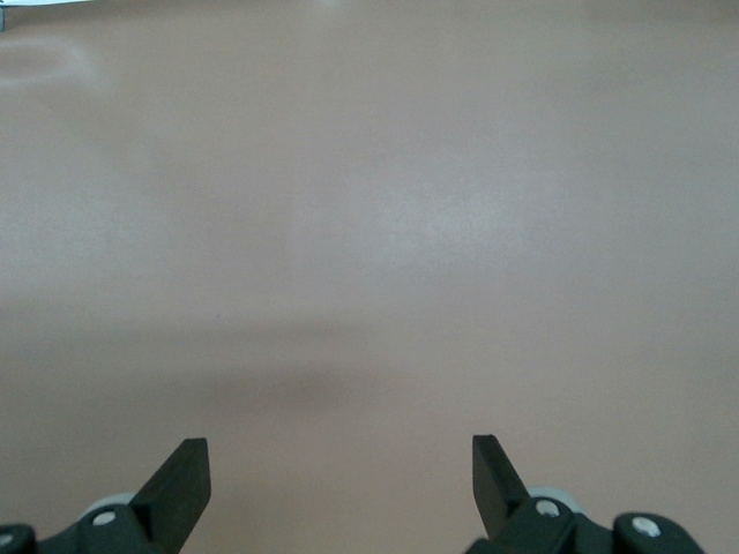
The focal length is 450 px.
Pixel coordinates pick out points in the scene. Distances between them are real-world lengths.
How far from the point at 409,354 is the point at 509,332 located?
15.1cm

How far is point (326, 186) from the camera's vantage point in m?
0.644

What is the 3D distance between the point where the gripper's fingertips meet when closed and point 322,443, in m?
0.534

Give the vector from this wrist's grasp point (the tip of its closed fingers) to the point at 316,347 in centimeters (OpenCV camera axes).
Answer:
(-7.0, 4.1, 49.1)

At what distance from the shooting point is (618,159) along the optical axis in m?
0.640

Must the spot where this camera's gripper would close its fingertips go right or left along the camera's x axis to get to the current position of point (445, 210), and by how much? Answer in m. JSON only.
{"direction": "right", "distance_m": 0.116}

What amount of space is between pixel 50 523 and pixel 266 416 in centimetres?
36.2

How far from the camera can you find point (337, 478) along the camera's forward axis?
26.09 inches

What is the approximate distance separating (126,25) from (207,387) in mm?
534

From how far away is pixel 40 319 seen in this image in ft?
2.141

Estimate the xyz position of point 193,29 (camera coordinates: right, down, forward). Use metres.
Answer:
(-0.256, -0.357, 0.633)

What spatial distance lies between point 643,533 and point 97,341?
0.729 metres

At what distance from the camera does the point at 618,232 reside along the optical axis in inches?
25.46

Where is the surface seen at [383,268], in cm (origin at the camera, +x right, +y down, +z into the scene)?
(1.7, -1.5, 65.0)

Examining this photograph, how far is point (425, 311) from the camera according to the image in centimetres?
65.2

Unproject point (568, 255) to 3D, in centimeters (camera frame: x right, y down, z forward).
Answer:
(28.6, -3.4, 64.9)

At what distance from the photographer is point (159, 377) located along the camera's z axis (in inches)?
25.86

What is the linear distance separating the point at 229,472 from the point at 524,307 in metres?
0.502

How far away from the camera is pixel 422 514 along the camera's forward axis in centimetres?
66.6

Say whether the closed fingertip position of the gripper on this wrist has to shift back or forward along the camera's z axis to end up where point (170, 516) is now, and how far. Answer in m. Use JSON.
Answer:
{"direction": "back", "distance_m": 0.043}

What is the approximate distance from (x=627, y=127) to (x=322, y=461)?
2.162 feet

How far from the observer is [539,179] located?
64.3 cm
